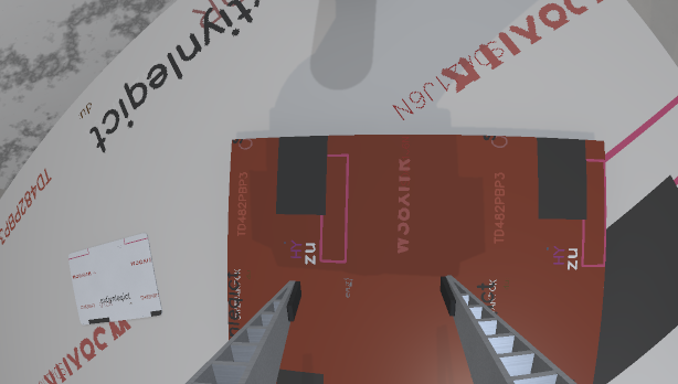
<question>Depth to the card seen at (115, 281), please. Answer in metres. No need to be exact. Tell me briefly.</question>
<answer>Roughly 0.25 m from the viewpoint.</answer>
<question>How far from the camera would you say the book seen at (396, 247) is? Answer in metres. No need to be exact. Tell me briefly.</question>
<answer>Looks like 0.20 m.</answer>
<question>how far apart the card seen at (115, 281) and the book seen at (396, 247)
Answer in metres. No need to be exact. Tell me briefly.</question>
<answer>Straight line: 0.19 m.</answer>
